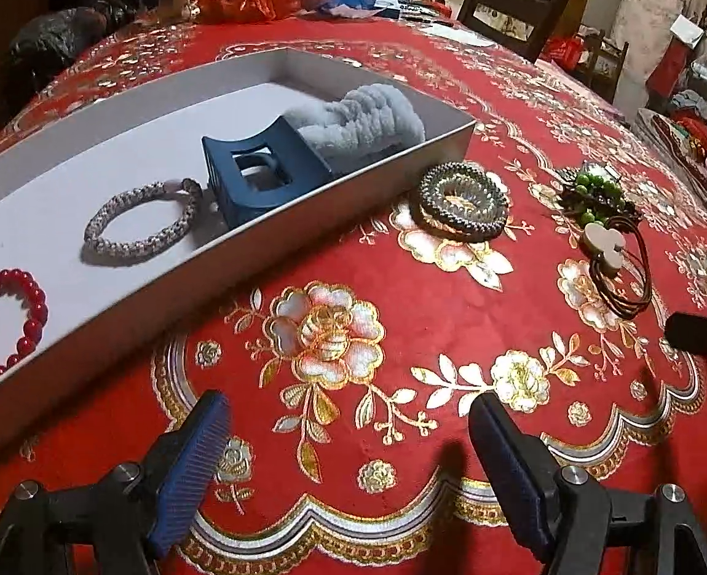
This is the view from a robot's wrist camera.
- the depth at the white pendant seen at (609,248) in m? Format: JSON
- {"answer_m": 0.197}
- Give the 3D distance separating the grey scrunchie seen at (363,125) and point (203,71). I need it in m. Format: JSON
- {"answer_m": 0.182}
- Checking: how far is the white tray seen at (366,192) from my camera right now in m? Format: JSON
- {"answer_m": 0.185}
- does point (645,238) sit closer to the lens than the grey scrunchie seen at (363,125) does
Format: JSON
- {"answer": false}
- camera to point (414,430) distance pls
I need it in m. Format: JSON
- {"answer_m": 0.125}
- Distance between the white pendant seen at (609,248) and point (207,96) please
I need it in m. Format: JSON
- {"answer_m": 0.332}
